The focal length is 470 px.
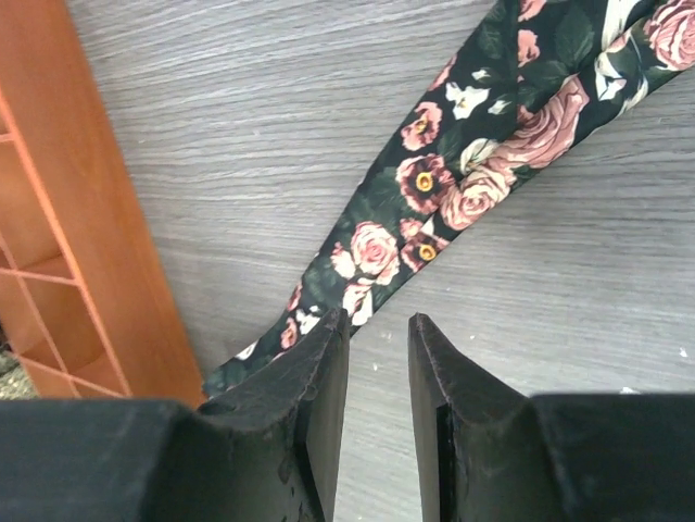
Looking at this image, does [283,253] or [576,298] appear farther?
[283,253]

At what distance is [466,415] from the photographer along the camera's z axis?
6.7 cm

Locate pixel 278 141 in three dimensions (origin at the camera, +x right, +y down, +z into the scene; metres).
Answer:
(-0.031, -0.054, 0.218)

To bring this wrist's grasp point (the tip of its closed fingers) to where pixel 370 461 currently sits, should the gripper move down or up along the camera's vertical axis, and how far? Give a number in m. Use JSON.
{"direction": "down", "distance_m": 0.098}

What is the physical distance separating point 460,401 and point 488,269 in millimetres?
113

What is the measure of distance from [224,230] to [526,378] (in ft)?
0.572

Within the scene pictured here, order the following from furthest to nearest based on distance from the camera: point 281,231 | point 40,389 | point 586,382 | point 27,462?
point 40,389 → point 281,231 → point 586,382 → point 27,462

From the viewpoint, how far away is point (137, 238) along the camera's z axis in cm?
30.5

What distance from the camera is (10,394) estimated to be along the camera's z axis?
0.439 metres

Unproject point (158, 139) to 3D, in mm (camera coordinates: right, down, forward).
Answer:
(-104, -67, 268)

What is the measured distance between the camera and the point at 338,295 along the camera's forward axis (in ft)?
0.711

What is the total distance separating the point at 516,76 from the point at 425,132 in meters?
0.036

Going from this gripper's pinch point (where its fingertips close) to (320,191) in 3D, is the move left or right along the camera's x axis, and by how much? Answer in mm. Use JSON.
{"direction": "left", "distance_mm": 21}

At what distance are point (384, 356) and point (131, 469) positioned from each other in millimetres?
206

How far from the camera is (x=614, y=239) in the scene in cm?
14.9

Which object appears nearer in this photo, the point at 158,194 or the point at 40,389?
the point at 158,194

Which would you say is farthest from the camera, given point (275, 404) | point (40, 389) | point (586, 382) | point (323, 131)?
point (40, 389)

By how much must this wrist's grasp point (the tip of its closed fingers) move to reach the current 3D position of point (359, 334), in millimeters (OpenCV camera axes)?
(-3, 17, 88)

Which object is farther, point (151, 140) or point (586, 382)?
point (151, 140)

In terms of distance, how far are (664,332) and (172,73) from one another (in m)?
0.245

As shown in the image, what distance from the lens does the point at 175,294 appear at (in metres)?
0.323

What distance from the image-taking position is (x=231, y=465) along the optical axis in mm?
47

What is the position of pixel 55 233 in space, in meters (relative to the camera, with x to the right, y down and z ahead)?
(-0.162, -0.015, 0.274)

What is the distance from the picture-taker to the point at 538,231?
0.163 m

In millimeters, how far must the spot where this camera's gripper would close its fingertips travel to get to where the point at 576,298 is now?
75

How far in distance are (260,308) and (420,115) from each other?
0.157 meters

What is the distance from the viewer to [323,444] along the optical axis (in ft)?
0.293
